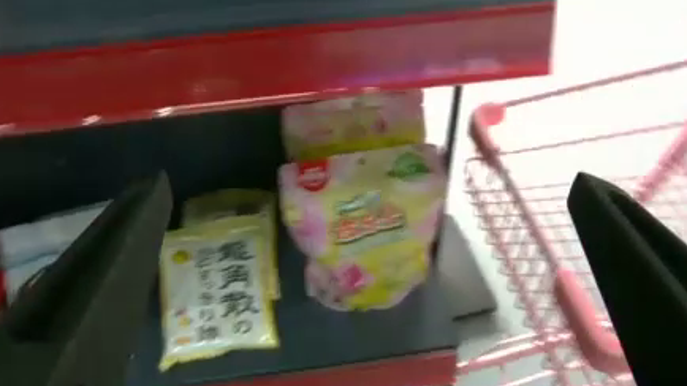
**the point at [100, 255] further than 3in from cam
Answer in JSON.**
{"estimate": true}

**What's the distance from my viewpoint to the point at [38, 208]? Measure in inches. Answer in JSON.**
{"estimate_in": 28.4}

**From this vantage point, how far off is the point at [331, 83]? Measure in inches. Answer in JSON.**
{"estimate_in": 11.4}

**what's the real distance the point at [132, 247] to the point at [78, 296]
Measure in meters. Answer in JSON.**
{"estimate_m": 0.016}

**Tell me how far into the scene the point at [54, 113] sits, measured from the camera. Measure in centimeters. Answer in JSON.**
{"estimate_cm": 27.3}

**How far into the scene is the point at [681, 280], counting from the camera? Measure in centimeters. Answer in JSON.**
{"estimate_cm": 9.4}

